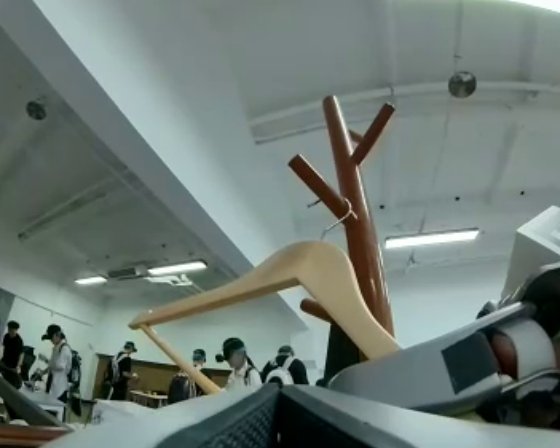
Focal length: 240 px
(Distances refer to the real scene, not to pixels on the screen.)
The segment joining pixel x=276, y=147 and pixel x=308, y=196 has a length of 0.81m.
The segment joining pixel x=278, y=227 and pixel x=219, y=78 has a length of 1.64m.
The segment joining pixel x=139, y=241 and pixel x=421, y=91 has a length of 4.45m.
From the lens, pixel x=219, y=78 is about 1.83m away.
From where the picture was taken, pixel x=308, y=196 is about 3.09m away.
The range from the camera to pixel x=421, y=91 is 1.90m.
